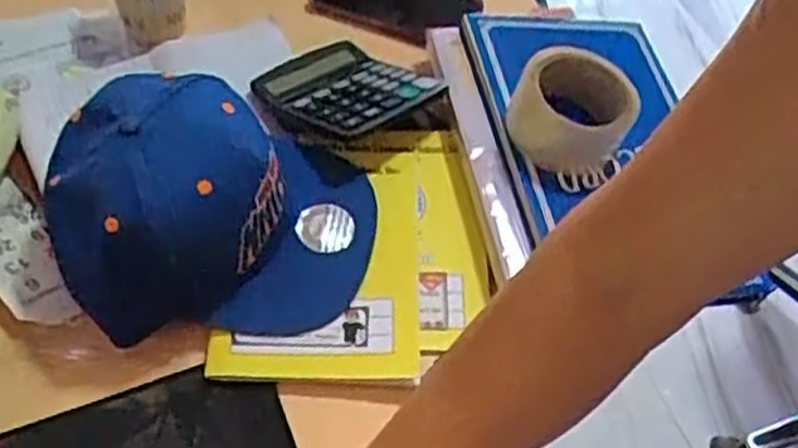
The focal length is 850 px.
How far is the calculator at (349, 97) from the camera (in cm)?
74.6
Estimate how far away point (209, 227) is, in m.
0.56
